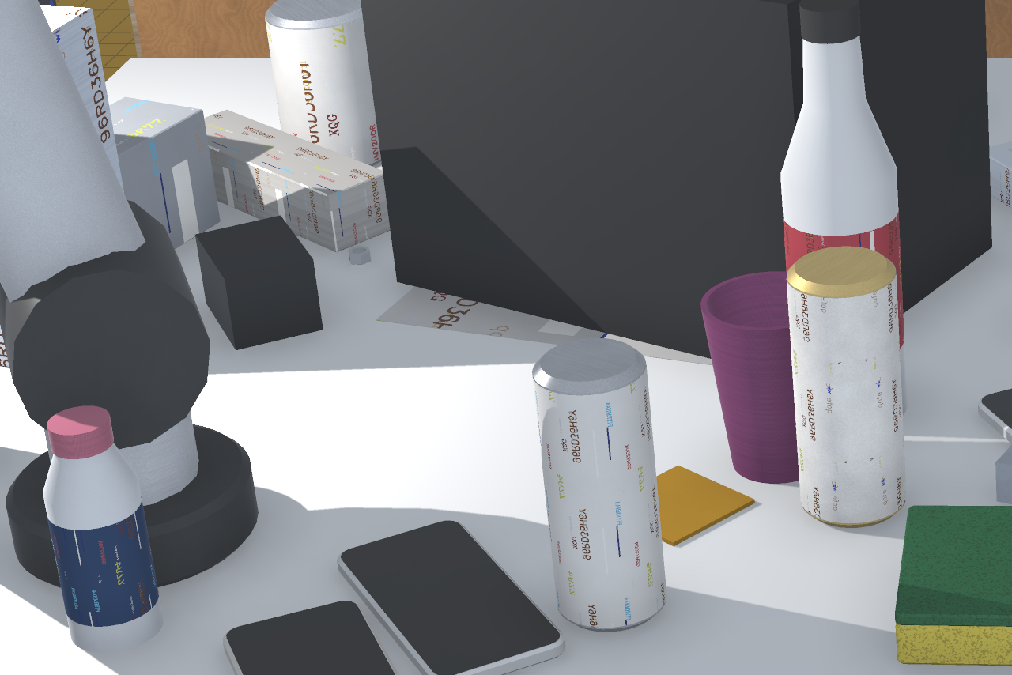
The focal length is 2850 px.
Can you tell how far the box near (296,182) is from the camera? Round it. Use a full sentence.
Answer: From the lens, the box near (296,182) is about 1.8 m away.
Tell me how far into the scene the can near (600,484) sits, measured from the camera. Round it. Use a full sentence.
Answer: In this image, the depth of the can near (600,484) is roughly 1.3 m.
Not the pixel distance, the real one: how far is the cup near (754,373) from the bottle near (100,535)? Round it. Use a full sentence.
Answer: Measured in 3D, the distance from the cup near (754,373) to the bottle near (100,535) is 0.3 m.
What's the distance to point (34,426) from the camera position? Round it. Use a full sentence.
Answer: The z-distance from the camera to point (34,426) is 1.6 m.
What's the camera's distance to the bottle near (100,535)? Round it. Use a full sentence.
Answer: The camera is separated from the bottle near (100,535) by 1.4 m.
Say the depth of the cup near (754,373). Round it. Use a full sentence.
Answer: Along the camera's viewing axis, the cup near (754,373) is 1.4 m out.
Could you check if point (613,173) is closer to the camera than 3 m? (yes/no)
Answer: yes
Which is nearer to us in this shot, point (505,103) or point (515,589)? Use a full sentence.
Answer: Of point (505,103) and point (515,589), the shallower in depth is point (515,589).
